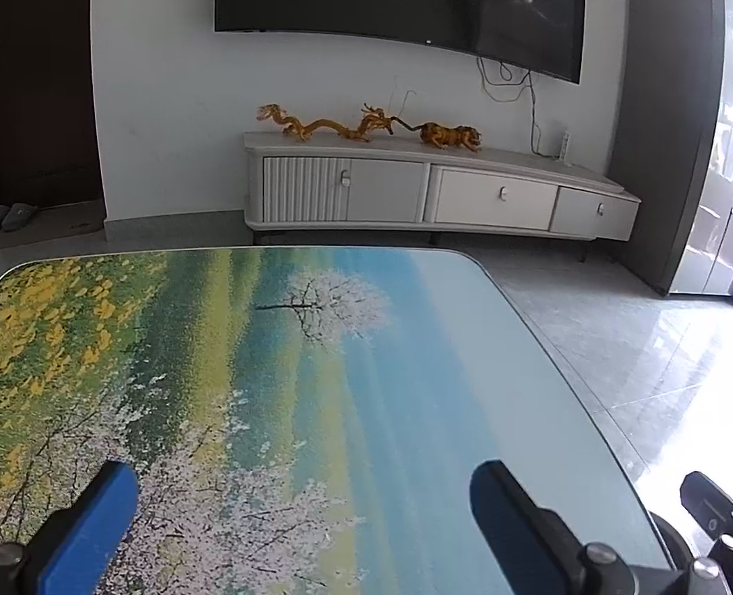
the spot at 153,93 vs the spot at 545,166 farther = spot at 545,166
the spot at 478,319 vs the spot at 1,157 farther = spot at 1,157
the spot at 379,531 vs the spot at 29,315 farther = spot at 29,315
distance the spot at 379,531 to the spot at 1,157 (m) = 2.7
